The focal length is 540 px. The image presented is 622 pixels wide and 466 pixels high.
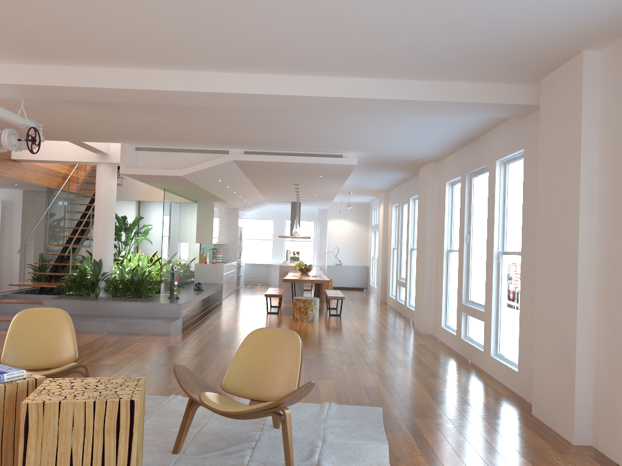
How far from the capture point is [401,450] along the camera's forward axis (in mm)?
3568

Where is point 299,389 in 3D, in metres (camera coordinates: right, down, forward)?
(-0.06, 0.90, 3.10)

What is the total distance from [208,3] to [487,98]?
2571 millimetres

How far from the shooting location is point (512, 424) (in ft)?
13.7

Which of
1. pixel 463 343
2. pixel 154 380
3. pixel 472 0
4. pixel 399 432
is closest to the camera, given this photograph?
pixel 472 0

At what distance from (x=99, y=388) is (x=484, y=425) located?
111 inches

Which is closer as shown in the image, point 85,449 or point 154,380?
point 85,449

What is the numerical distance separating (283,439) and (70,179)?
377 inches

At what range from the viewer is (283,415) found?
317cm

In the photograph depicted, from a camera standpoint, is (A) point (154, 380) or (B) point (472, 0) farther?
(A) point (154, 380)

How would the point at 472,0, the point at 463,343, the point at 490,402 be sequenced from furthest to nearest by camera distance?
the point at 463,343, the point at 490,402, the point at 472,0

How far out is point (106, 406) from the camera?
272 cm

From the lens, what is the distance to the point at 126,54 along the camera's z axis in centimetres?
428

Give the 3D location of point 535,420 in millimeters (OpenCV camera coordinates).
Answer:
(1798, 1501, 4315)

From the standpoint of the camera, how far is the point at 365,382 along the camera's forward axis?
209 inches

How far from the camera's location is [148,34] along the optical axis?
3829 mm

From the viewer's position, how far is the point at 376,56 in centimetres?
410

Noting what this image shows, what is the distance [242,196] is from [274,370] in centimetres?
900

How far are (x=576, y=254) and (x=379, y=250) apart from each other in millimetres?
9895

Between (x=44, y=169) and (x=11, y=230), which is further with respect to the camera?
(x=11, y=230)

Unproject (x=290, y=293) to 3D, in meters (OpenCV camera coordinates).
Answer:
(-0.50, 1.45, 12.78)

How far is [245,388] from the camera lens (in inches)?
144

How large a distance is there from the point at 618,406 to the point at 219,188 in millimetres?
7798
